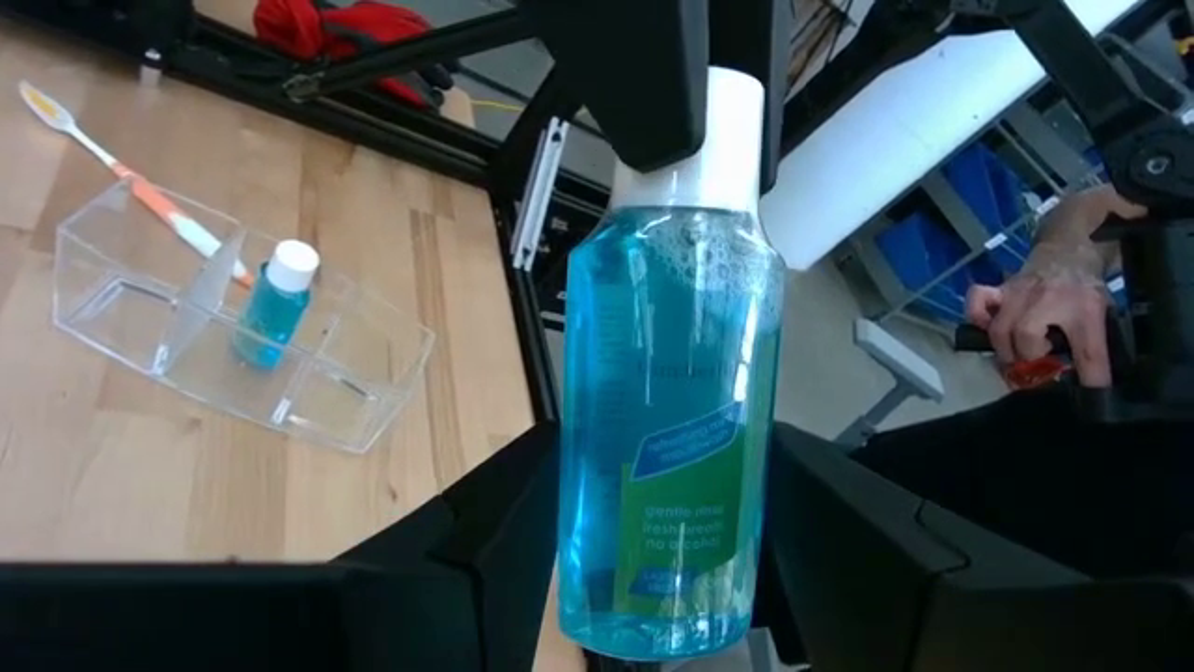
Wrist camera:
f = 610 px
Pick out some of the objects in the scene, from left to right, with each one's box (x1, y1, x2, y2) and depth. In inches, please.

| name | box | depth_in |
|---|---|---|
| orange white toothbrush | [19, 80, 254, 287] | 15.6 |
| clear plastic organizer | [52, 181, 435, 454] | 14.3 |
| small blue bottle | [233, 239, 319, 370] | 13.5 |
| white board | [761, 0, 1138, 271] | 109.3 |
| blue storage bin | [875, 213, 1002, 323] | 136.5 |
| blue storage bin | [942, 144, 1032, 274] | 129.6 |

